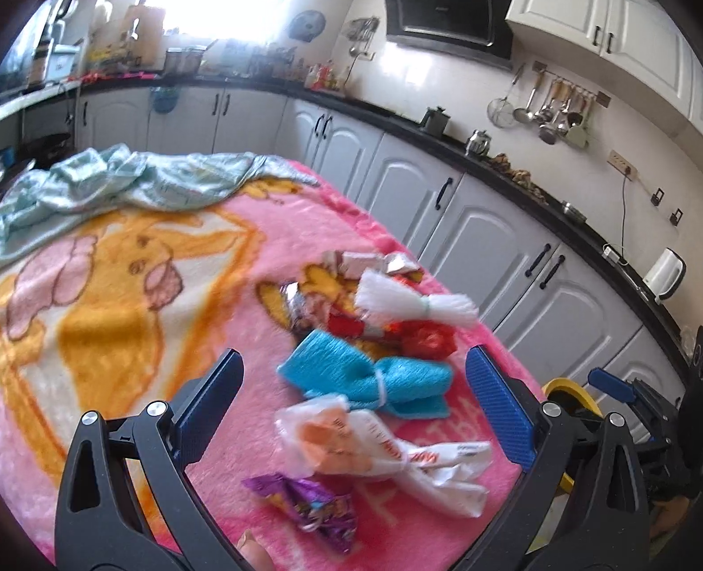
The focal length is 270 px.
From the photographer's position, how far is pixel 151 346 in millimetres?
193

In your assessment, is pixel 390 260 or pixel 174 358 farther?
pixel 390 260

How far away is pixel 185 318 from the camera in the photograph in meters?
0.23

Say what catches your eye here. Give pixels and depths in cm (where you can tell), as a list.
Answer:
- tied blue cloth [373,379]: 22.0 cm
- white foam net [413,304]
- purple wrapper [315,511]: 12.6 cm
- yellow-rimmed bin [569,395]: 43.1 cm

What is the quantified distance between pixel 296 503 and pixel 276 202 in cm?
45.7

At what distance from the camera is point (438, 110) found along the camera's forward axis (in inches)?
46.97

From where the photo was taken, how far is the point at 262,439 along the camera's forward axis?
0.18 meters

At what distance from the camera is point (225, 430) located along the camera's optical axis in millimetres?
172

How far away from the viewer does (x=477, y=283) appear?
0.88 m

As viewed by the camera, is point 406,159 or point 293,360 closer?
point 293,360

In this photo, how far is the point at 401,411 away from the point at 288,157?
160.7cm

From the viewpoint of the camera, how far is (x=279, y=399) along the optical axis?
0.21 meters

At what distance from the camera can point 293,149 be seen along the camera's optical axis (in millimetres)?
1451

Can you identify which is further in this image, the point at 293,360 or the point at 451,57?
the point at 451,57

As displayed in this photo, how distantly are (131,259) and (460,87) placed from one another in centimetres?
166.4

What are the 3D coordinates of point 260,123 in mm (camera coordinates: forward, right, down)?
(1385, -555, -979)

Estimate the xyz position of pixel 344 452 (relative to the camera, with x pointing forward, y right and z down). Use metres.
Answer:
(0.149, -0.004, 0.105)

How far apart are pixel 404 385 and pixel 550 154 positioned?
53.76 inches
